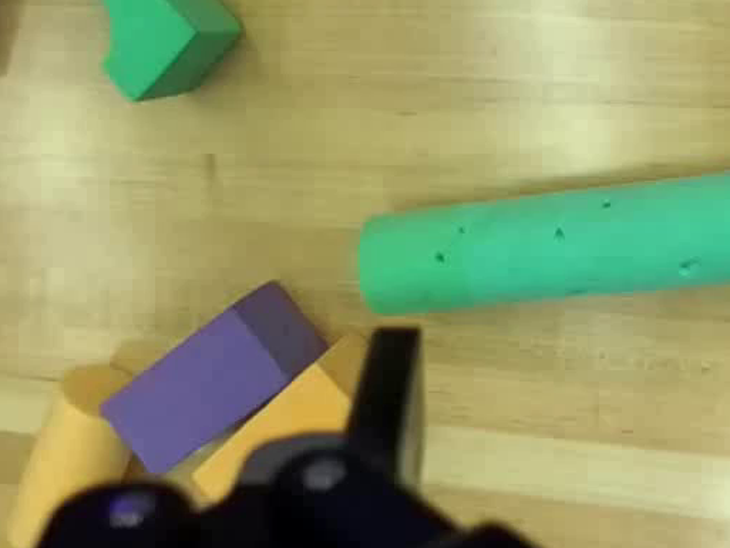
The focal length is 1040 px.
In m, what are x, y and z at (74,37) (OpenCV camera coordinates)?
(-0.113, -0.094, 0.436)

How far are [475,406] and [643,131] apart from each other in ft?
0.42

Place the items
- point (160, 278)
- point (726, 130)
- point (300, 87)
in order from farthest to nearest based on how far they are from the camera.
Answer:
point (160, 278) > point (300, 87) > point (726, 130)

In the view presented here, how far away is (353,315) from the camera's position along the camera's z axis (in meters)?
0.42

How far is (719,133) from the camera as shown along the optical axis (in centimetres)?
35.3

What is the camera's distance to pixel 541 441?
1.339 feet

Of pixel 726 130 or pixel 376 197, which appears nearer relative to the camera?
pixel 726 130

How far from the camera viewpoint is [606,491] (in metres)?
0.40

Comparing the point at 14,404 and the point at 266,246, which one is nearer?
the point at 266,246

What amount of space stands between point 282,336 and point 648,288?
14.4 cm

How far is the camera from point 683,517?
39.5 centimetres

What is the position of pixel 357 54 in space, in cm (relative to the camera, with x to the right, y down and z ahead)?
(-0.2, -8.2, 39.4)

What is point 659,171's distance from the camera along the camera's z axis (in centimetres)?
36.4

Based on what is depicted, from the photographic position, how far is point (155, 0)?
378 mm

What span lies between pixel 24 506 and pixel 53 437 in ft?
0.13

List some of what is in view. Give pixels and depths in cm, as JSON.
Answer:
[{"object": "wooden tabletop", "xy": [520, 71], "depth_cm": 37.3}, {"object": "purple rectangular block", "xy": [207, 385], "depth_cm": 41.2}]

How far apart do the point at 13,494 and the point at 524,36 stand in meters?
0.32

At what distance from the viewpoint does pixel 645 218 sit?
0.34m
